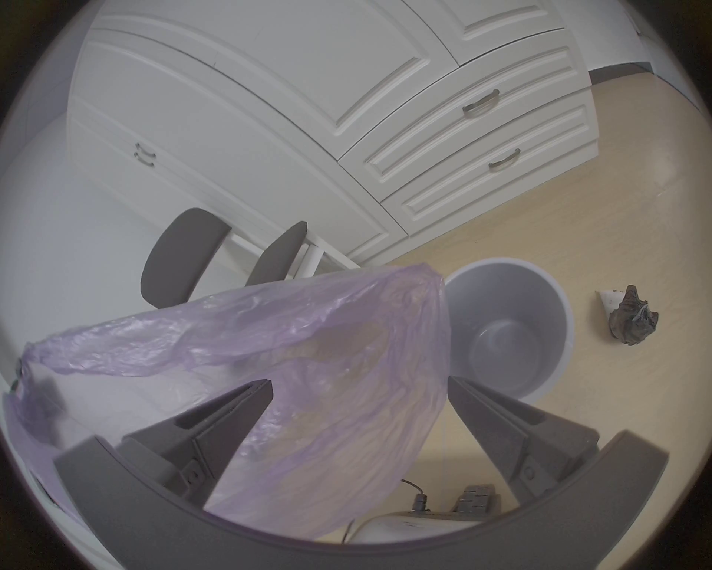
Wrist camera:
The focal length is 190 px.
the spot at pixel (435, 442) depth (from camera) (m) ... 0.373
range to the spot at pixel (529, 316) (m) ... 0.293
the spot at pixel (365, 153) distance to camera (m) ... 0.453
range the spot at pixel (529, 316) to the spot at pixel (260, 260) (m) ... 0.758
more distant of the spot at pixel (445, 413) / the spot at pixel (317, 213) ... spot at pixel (317, 213)
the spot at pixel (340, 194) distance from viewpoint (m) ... 0.565
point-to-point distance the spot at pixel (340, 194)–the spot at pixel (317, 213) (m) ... 0.111
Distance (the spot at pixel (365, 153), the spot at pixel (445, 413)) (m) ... 0.702
